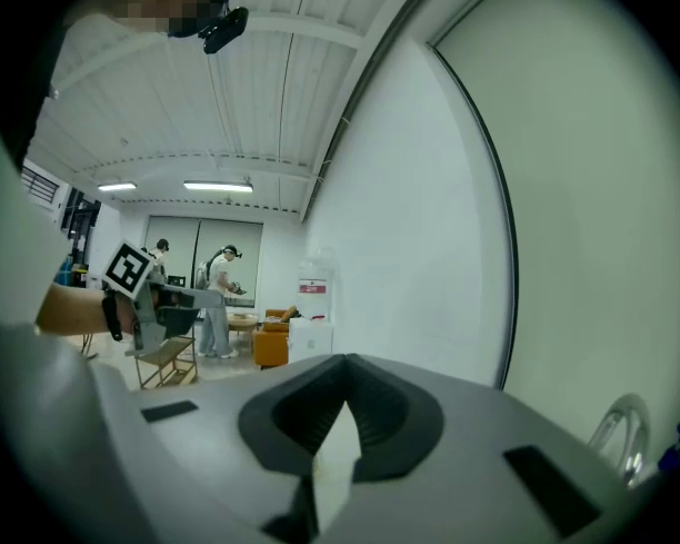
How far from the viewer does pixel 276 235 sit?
13.620 ft

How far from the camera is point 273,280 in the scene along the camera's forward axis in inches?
160.77

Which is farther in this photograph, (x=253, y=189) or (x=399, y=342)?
(x=253, y=189)

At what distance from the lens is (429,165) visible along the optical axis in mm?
429

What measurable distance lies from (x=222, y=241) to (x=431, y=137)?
477.8 centimetres

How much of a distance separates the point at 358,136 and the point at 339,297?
4.061 ft

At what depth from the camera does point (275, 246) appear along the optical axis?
4.128 meters

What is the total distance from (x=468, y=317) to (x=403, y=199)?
44.1 cm

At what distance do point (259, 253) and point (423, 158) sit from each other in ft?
14.145

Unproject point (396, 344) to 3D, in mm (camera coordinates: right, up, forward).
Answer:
(188, -243, 521)

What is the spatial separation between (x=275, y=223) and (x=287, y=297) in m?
1.969

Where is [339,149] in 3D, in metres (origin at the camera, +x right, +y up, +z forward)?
(-0.012, 1.384, 1.646)

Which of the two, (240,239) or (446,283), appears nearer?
(446,283)

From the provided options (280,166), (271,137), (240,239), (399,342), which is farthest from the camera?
(240,239)

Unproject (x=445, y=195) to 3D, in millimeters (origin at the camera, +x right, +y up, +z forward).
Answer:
(279, 204, 378)

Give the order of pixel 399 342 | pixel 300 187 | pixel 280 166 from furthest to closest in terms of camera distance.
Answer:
pixel 300 187
pixel 280 166
pixel 399 342

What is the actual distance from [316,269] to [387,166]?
0.834m

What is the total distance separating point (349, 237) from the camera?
1.064 m

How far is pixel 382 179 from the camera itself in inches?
27.95

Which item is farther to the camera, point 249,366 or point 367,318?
point 249,366

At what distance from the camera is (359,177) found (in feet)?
3.280

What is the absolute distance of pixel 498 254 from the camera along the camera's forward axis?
10.01 inches

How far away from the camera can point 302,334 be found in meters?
1.117
